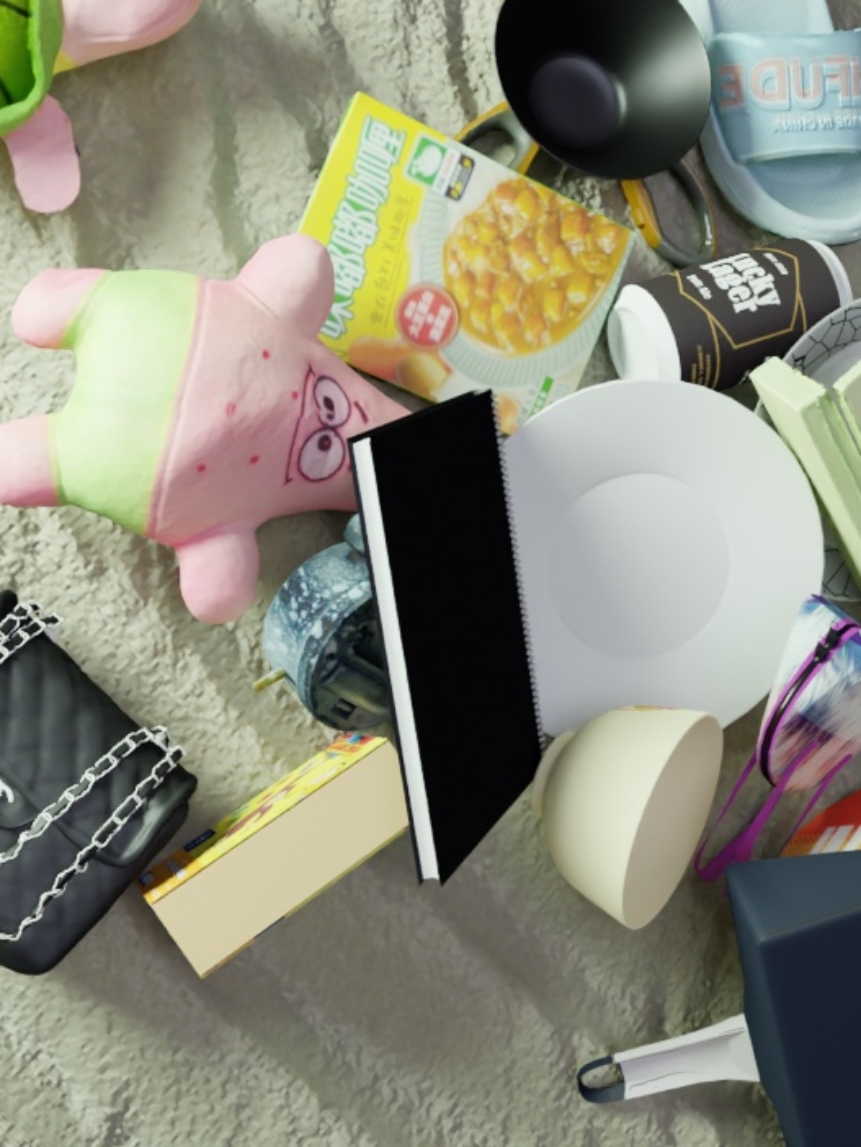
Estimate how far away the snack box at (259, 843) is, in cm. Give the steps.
Opposite edges: (166, 931), (399, 766)
Physical span ≈ 13.7 cm
Span in pixels = √((399 − 166)² + (931 − 766)²) = 286 px
Focal length ≈ 1500 px
Depth = focal length × physical span ÷ span in pixels = 1500 × 13.7 ÷ 286 = 71.9 cm
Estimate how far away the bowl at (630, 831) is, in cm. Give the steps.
Opposite edges: (636, 706), (636, 930)
Physical span ≈ 11.8 cm
Span in pixels = 930 − 706 = 224 px
Depth = focal length × physical span ÷ span in pixels = 1500 × 11.8 ÷ 224 = 79.0 cm
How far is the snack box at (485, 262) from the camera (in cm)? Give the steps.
Opposite edges: (308, 201), (596, 344)
Physical span ≈ 17.2 cm
Span in pixels = √((596 − 308)² + (344 − 201)²) = 322 px
Depth = focal length × physical span ÷ span in pixels = 1500 × 17.2 ÷ 322 = 80.1 cm
